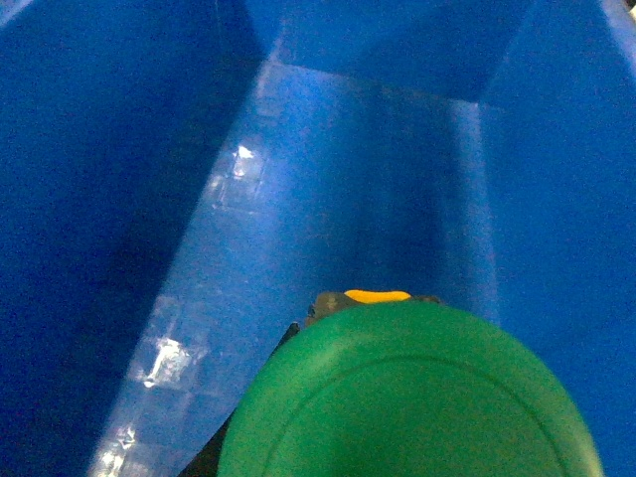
Nearer to camera: the green button at (407, 403), or the blue bin at (348, 189)?
=> The green button
Is the spot at (387, 176) less than 50 cm from the camera?
=> Yep
Say the depth of the spot at (454, 111).
=> Approx. 45.3 cm
The spot at (96, 371) — depth?
=> Approx. 26.2 cm
Depth reading at the spot at (442, 79)?
=> Approx. 44.8 cm
Tell me the distance from the camera to the spot at (554, 358).
=> Approx. 24.5 cm
What is the distance between the camera and the spot at (241, 153)?
=> Approx. 38.1 cm
